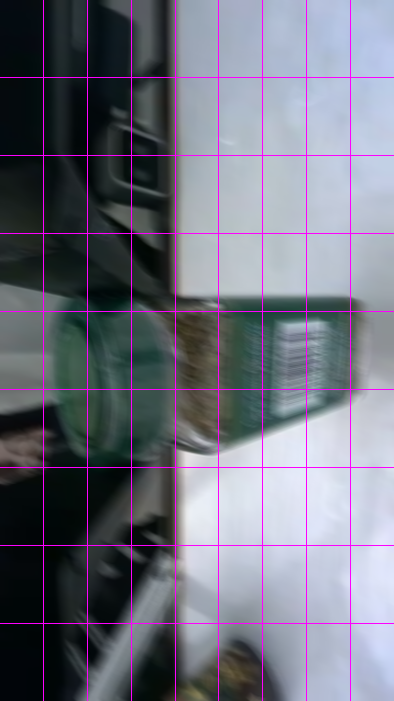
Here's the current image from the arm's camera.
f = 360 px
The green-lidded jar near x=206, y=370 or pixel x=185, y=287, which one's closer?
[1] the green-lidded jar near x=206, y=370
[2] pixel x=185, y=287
1
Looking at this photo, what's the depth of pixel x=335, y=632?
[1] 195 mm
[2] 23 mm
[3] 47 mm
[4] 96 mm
1
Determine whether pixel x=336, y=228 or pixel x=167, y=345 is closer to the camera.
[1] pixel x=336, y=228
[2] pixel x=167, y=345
2
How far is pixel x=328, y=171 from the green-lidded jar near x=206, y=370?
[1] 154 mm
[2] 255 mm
1
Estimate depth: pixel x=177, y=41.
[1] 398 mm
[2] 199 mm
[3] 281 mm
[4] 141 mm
3
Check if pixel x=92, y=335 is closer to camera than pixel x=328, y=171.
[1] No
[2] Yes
2
